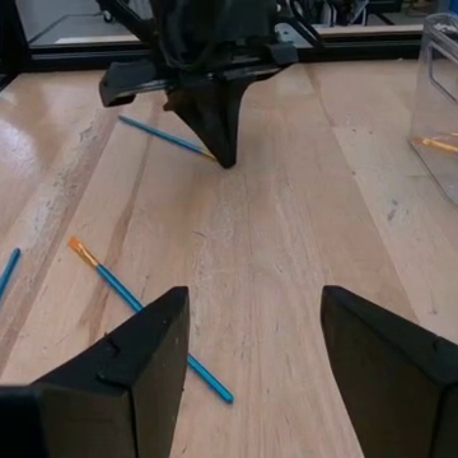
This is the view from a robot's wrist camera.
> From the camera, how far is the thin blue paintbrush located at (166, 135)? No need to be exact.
I'd estimate 43 cm.
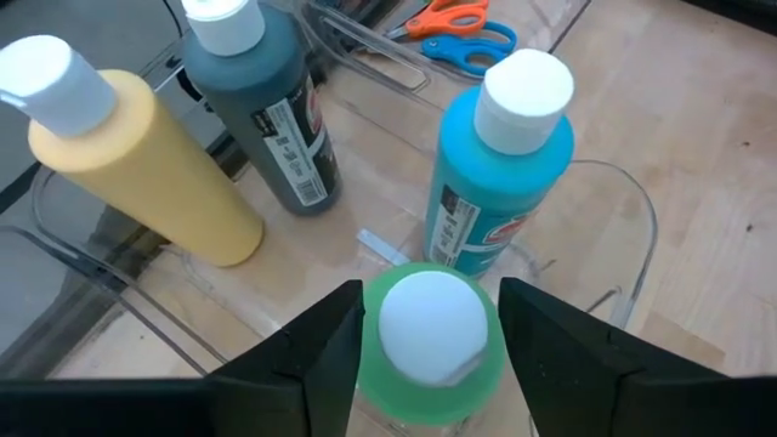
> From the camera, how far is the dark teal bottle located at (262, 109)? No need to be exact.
I'd estimate 17 cm.
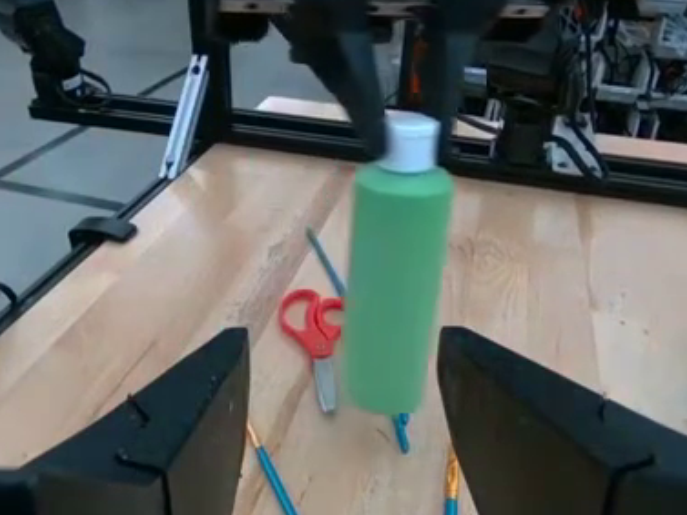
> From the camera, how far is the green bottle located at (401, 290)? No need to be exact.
I'd estimate 29 cm.
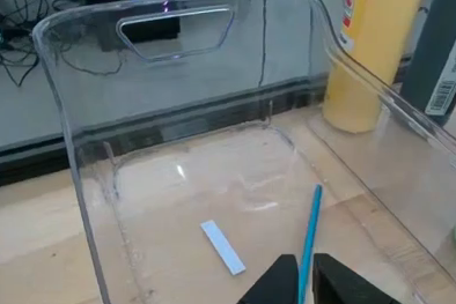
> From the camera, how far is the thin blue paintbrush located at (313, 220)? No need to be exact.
I'd estimate 26 cm.
